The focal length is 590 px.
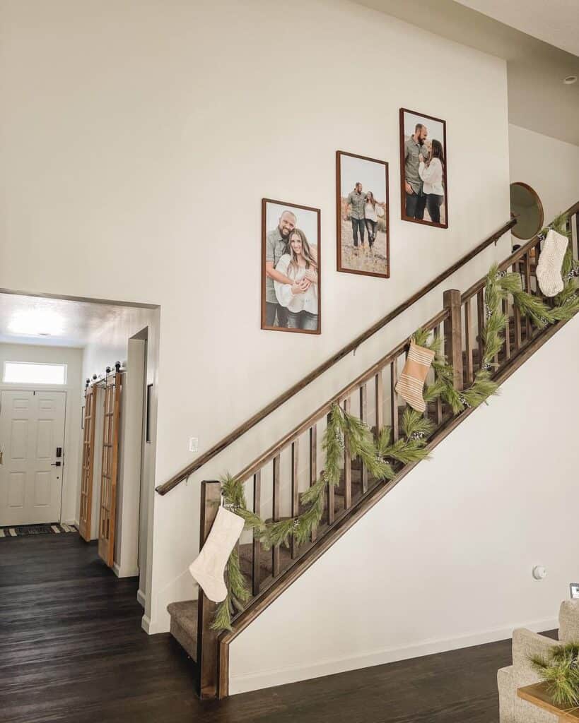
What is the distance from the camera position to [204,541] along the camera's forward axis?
11.4ft

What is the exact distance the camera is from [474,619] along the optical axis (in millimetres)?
4223

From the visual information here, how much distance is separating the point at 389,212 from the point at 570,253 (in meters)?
1.67

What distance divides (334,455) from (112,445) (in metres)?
3.44

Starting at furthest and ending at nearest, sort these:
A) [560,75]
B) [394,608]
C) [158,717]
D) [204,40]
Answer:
[560,75] → [204,40] → [394,608] → [158,717]

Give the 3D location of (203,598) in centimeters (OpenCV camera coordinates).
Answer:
(-51, 139, 343)

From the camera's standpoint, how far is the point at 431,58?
5.98 metres

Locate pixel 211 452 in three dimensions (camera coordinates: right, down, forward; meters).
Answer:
(-0.60, 0.70, 4.49)

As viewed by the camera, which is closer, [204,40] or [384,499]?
[384,499]

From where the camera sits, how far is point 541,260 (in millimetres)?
4910

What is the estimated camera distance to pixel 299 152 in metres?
5.21

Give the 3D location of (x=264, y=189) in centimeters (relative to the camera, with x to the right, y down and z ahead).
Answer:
(-22, -148, 502)

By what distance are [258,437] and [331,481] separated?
3.89 ft

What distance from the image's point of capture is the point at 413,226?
5781 millimetres

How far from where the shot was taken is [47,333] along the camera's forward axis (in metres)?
7.98

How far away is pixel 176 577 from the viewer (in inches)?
173

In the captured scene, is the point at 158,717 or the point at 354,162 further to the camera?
the point at 354,162

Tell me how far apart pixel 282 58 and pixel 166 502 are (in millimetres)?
3938

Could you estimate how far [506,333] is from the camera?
463 centimetres

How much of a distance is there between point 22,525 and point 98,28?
7300 mm

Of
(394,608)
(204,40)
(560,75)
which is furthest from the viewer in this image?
(560,75)

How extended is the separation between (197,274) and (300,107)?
1885mm

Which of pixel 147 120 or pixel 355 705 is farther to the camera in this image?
pixel 147 120
